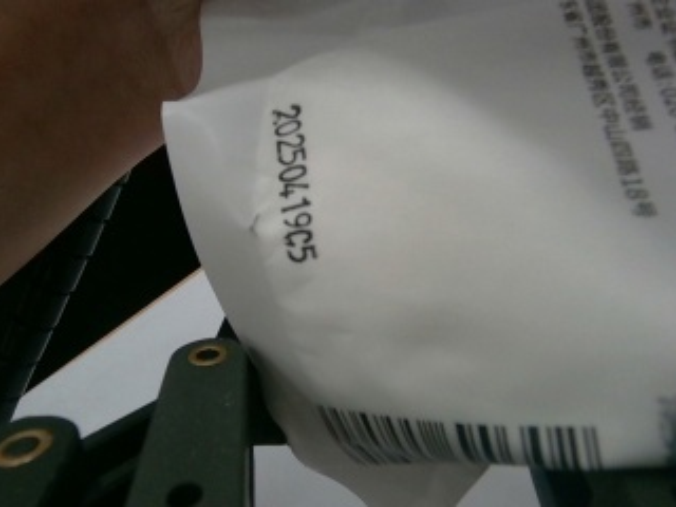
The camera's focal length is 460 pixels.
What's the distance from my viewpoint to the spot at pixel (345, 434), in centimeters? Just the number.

7.7

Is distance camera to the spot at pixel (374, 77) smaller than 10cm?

Yes

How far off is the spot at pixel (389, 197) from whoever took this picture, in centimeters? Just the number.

7.1

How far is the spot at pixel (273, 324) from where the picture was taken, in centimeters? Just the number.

7.7

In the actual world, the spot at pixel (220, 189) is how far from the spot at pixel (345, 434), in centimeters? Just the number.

4.7

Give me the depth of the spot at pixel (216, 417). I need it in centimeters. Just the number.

6.7

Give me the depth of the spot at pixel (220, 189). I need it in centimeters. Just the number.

7.9

